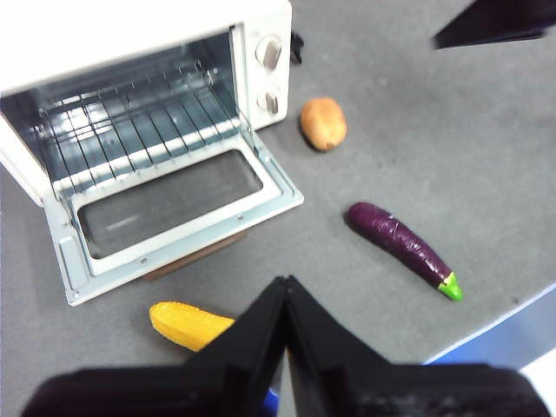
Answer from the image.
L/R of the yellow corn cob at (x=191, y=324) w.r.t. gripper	left
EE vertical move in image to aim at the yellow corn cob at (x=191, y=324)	down
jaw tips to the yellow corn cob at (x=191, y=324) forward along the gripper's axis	24.4cm
